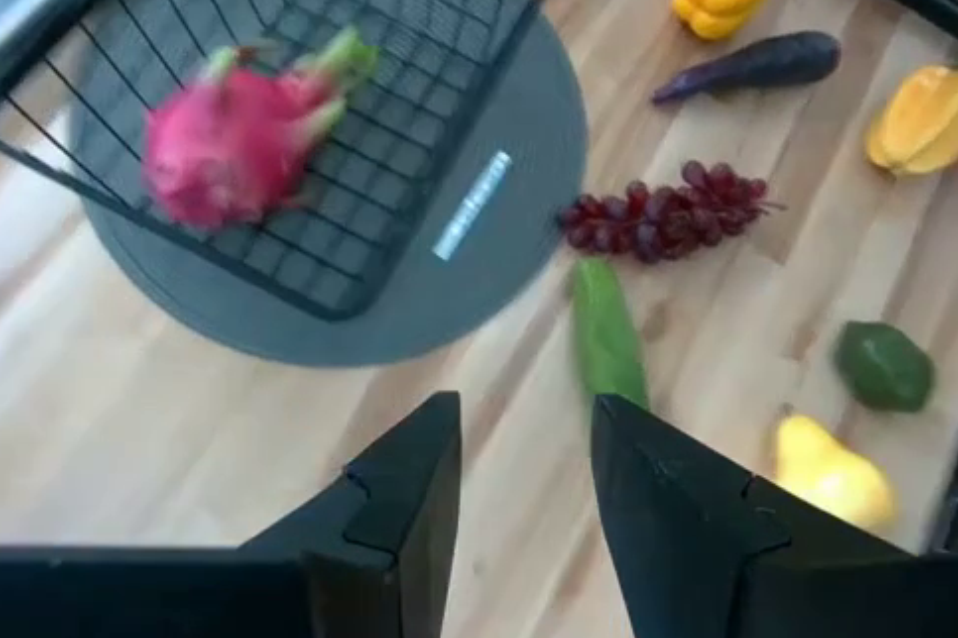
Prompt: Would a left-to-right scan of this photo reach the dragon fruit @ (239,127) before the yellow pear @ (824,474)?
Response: yes

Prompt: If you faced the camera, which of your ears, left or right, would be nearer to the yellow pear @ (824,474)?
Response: left

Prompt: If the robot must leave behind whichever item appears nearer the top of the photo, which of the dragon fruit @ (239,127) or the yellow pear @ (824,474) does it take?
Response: the yellow pear

